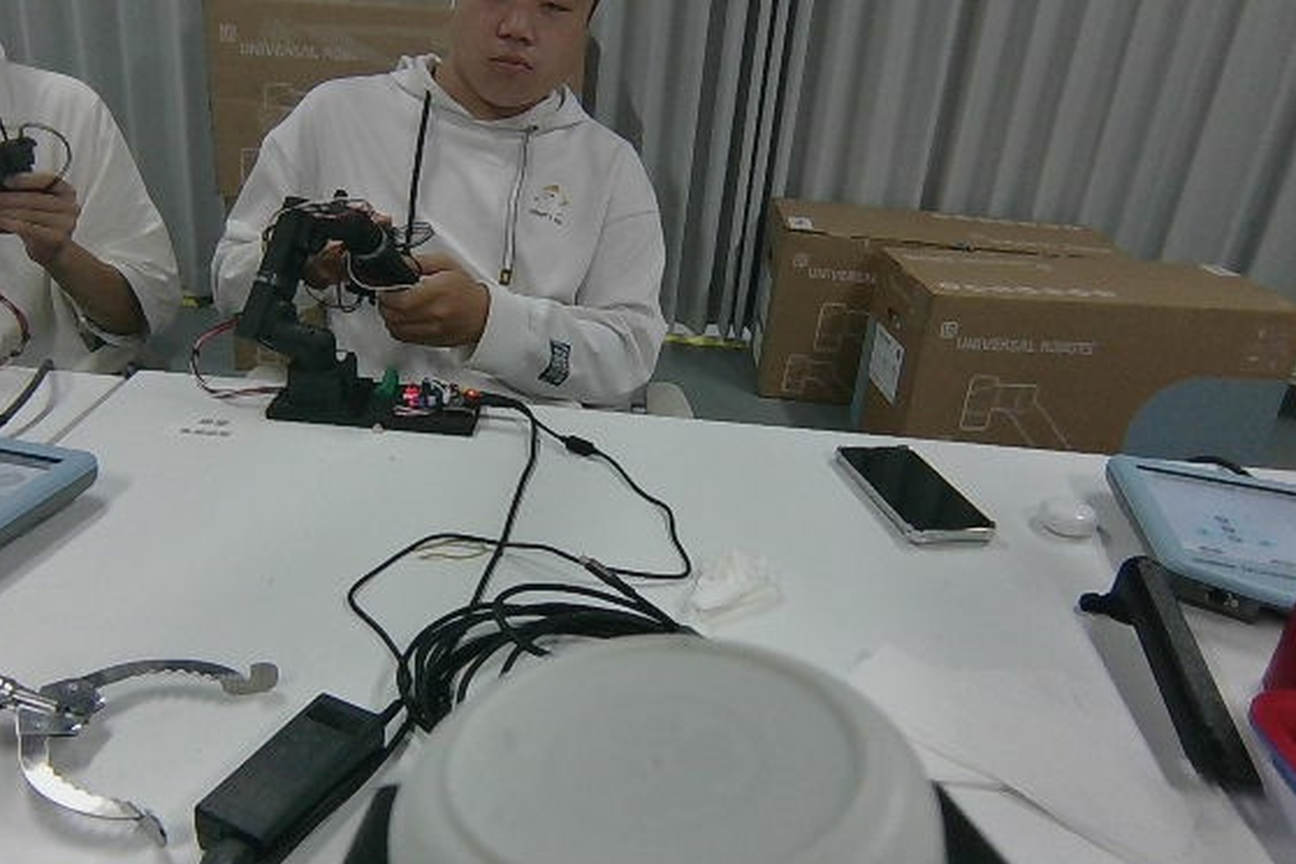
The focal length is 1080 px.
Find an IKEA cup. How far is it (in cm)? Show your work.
Position in the image: (666, 804)
Edges: (392, 817), (940, 817)
Apparent span = 940 - 392 = 548 px
Physical span ≈ 6.0 cm
Distance = focal length * physical span / apparent span = 1080 * 6.0 / 548 = 11.8 cm
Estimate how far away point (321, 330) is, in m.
1.023
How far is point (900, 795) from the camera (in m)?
0.113
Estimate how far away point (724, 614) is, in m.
0.779
